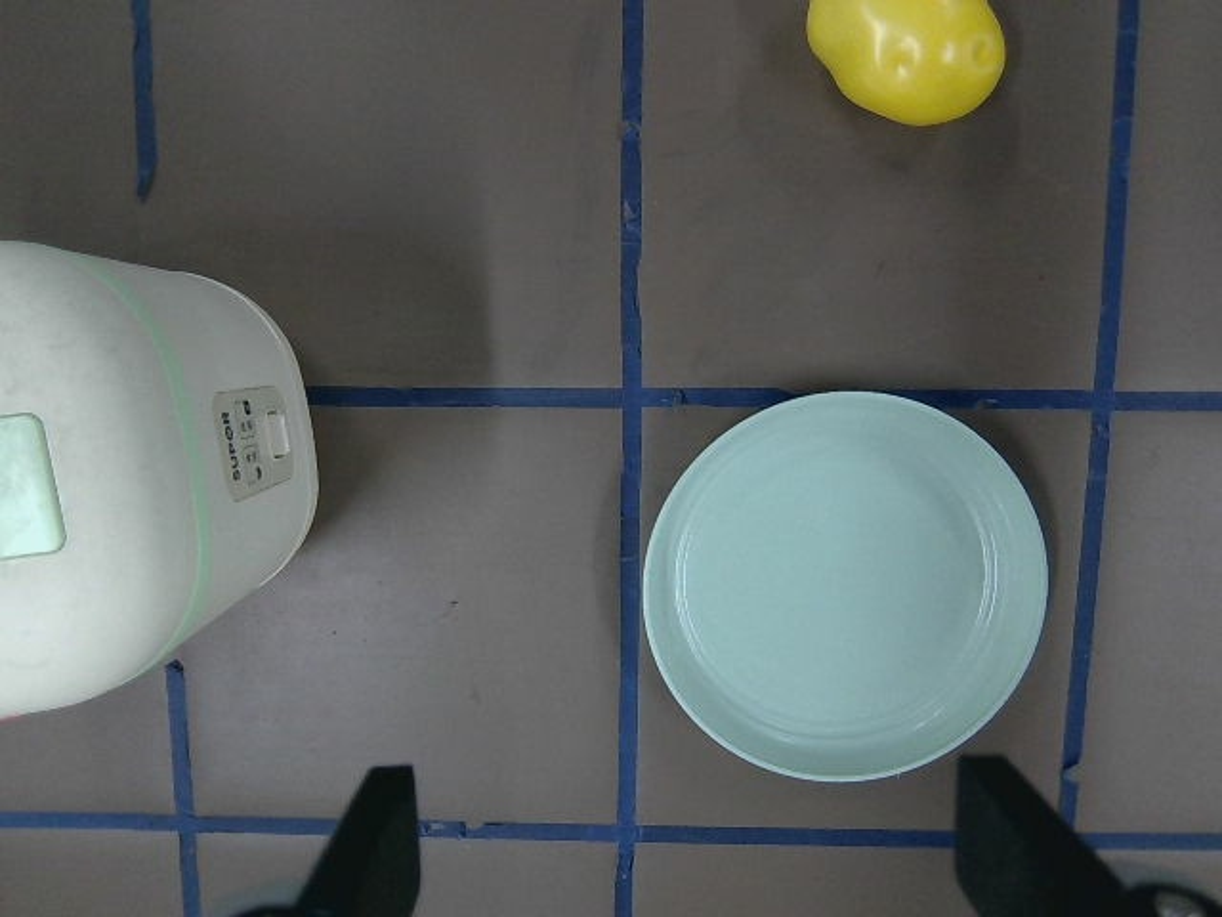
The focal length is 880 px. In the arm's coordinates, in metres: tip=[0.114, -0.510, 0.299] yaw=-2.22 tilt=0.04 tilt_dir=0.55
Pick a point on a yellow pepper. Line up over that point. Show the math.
Yellow pepper: pixel (919, 62)
Where the gripper would land: (662, 529)
Gap right in the picture ≈ 0.116 m
Gap up in the picture ≈ 0.212 m
Picture right, in the arm's axes = (cos(yaw), sin(yaw)) = (cos(-2.22), sin(-2.22)) = (-0.605, -0.797)
Picture up, in the arm's axes = (-sin(yaw), cos(yaw)) = (0.797, -0.605)
Move = gap right × picture right + gap up × picture up = 0.116 × (-0.605, -0.797) + 0.212 × (0.797, -0.605) = (0.099, -0.221) m
New position = tip + move = (0.114, -0.510) + (0.099, -0.221) = (0.213, -0.731) m
Distance to move = √(0.099² + (-0.221)²) = 0.242 m
Lined up before the move (within 0.02 m)? 0.242 ≥ 0.02, so no
